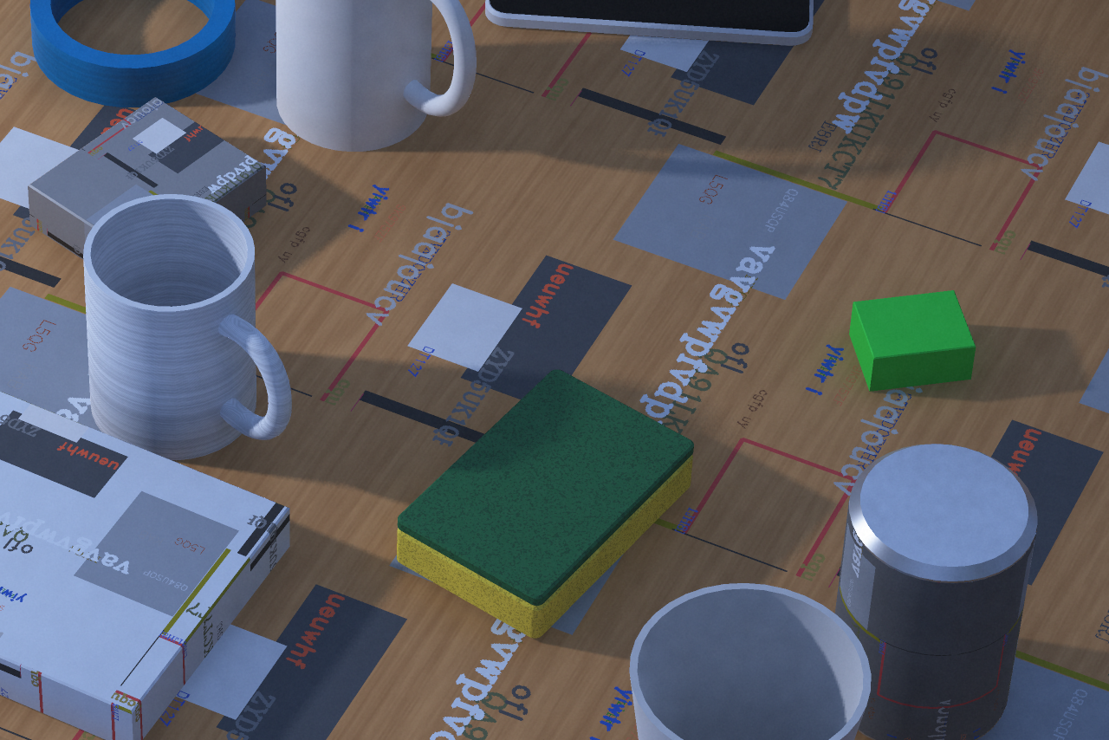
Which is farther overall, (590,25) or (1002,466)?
(590,25)

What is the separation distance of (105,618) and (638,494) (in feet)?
0.751

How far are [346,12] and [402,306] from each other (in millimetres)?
133

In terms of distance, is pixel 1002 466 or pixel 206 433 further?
pixel 206 433

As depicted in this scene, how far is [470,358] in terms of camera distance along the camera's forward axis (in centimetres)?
194.7

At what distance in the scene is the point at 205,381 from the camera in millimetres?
1869

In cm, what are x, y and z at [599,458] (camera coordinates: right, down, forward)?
(1.9, 3.7, 187.0)

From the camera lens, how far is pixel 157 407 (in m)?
1.875

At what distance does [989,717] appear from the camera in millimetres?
1795

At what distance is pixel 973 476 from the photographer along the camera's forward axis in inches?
69.12

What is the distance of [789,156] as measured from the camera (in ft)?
6.722

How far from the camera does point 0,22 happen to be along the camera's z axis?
6.867 feet

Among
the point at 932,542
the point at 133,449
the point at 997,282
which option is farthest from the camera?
the point at 997,282

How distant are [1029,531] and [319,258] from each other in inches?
15.71

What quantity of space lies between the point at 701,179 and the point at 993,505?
0.339 metres

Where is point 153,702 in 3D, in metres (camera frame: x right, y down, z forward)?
(-0.160, 0.133, 1.782)

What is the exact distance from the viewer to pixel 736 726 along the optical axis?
5.792 ft
